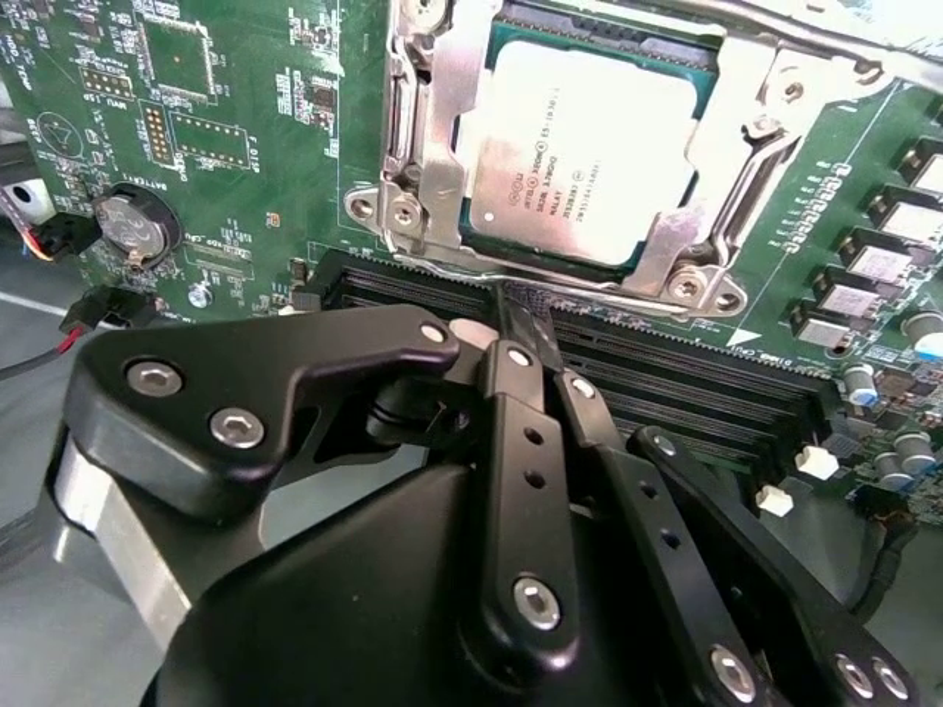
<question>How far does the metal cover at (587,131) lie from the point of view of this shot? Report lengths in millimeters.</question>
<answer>Roughly 115 mm from the viewpoint.</answer>
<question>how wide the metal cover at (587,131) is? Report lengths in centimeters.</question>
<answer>roughly 4.3 cm</answer>
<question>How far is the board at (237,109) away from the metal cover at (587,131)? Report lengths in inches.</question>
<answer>Roughly 3.2 in.</answer>
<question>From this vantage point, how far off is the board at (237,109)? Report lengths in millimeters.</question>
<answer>Maybe 137 mm.</answer>
